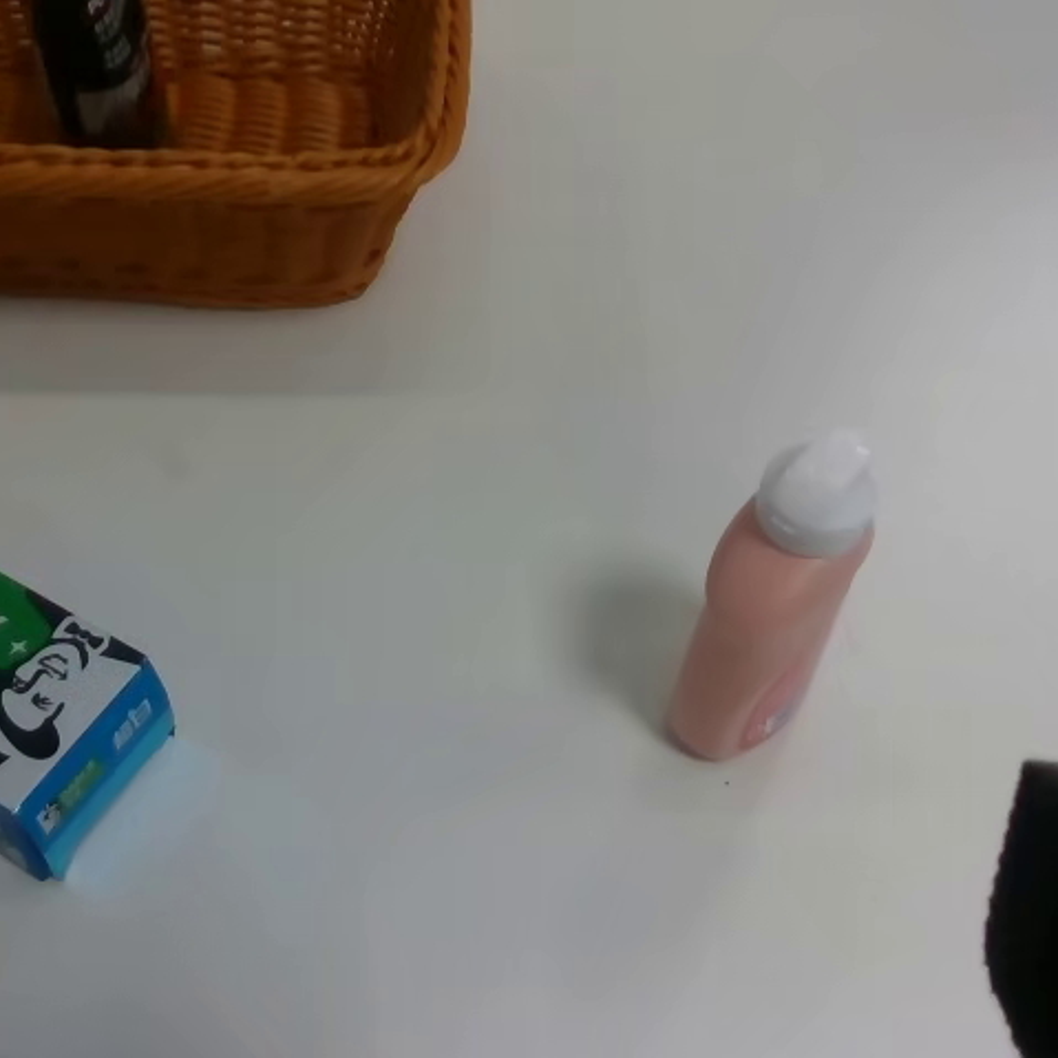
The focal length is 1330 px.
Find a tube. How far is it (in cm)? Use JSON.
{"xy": [93, 54], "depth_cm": 47.6}
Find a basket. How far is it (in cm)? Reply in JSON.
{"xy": [80, 228], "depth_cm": 45.9}
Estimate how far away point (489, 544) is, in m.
0.446
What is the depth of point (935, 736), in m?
0.403
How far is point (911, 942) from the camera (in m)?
0.367
